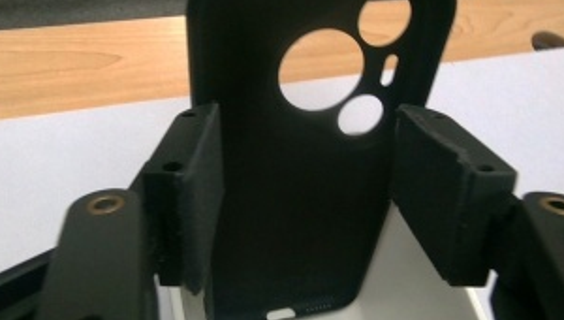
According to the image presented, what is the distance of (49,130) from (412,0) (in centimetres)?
21.7

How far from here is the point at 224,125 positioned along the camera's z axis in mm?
130

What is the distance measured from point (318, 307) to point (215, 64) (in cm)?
14.3

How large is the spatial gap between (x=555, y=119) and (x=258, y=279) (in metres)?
0.281

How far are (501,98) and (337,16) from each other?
0.259 m

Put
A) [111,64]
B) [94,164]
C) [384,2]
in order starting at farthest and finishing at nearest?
[384,2] → [111,64] → [94,164]

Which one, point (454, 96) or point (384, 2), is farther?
point (384, 2)

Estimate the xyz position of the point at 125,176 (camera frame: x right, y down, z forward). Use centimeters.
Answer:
(-9.1, 0.9, 23.6)

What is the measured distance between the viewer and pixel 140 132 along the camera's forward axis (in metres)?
0.253

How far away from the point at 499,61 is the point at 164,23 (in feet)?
0.920

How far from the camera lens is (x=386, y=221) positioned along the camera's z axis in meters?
0.178

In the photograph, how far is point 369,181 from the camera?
0.525ft

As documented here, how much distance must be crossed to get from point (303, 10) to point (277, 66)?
0.018m

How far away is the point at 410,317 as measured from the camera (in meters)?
0.167

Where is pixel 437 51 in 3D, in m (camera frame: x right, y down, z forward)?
(0.049, -0.034, 0.129)

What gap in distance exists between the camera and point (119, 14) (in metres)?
1.230

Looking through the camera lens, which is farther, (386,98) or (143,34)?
(143,34)

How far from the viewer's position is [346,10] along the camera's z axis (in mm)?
118

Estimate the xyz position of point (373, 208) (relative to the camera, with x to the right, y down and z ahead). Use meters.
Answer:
(0.038, 0.020, 0.170)

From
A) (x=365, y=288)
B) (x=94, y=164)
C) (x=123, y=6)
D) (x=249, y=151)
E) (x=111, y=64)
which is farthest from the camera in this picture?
(x=123, y=6)

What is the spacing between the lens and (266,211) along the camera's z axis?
0.513 ft

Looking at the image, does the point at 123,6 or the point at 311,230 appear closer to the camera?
the point at 311,230

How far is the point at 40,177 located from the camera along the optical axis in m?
0.227
